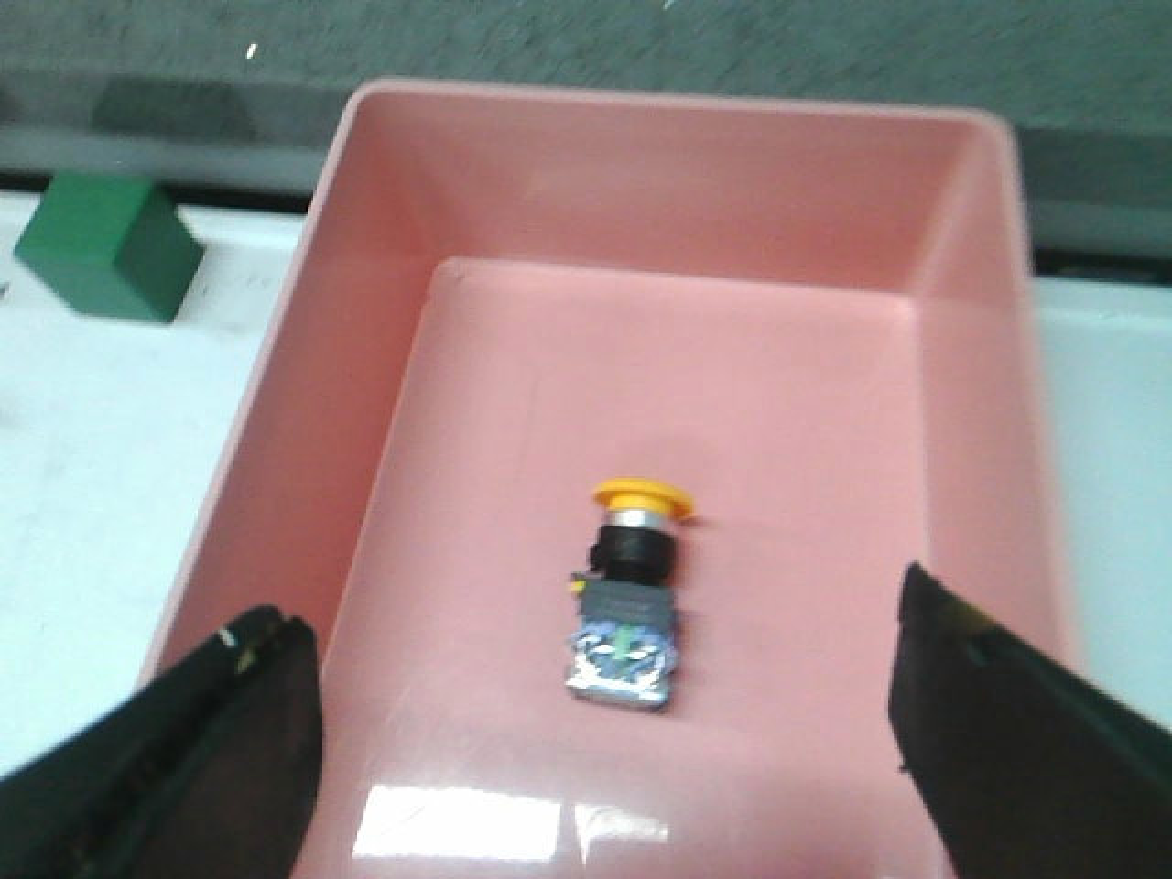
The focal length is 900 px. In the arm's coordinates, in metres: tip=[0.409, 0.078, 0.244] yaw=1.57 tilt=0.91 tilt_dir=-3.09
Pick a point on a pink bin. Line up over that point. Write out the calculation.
Pink bin: pixel (495, 220)
Spot straight below the gripper: (650, 855)
Gap right in the image ≈ -0.053 m
Gap up in the image ≈ 0.246 m
Image right, in the arm's axes = (cos(yaw), sin(yaw)) = (cos(1.57), sin(1.57)) = (0.001, 1.000)
Image up, in the arm's axes = (-sin(yaw), cos(yaw)) = (-1.000, 0.001)
Move = gap right · image right + gap up · image up = -0.053 · (0.001, 1.000) + 0.246 · (-1.000, 0.001) = (-0.246, -0.053) m
Goal = tip + move = (0.409, 0.078) + (-0.246, -0.053) = (0.163, 0.025) m
Length of the move = √((-0.246)² + (-0.053)²) = 0.252 m
Already lined up (within 0.02 m)? 0.252 ≥ 0.02, so no
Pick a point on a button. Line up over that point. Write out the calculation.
Button: pixel (629, 596)
Spot straight below the gripper: (650, 855)
Gap right in the image ≈ -0.002 m
Gap up in the image ≈ 0.076 m
Image right, in the arm's axes = (cos(yaw), sin(yaw)) = (cos(1.57), sin(1.57)) = (0.001, 1.000)
Image up, in the arm's axes = (-sin(yaw), cos(yaw)) = (-1.000, 0.001)
Move = gap right · image right + gap up · image up = -0.002 · (0.001, 1.000) + 0.076 · (-1.000, 0.001) = (-0.076, -0.002) m
Goal = tip + move = (0.409, 0.078) + (-0.076, -0.002) = (0.333, 0.076) m
Length of the move = √((-0.076)² + (-0.002)²) = 0.076 m
Already lined up (within 0.02 m)? 0.076 ≥ 0.02, so no
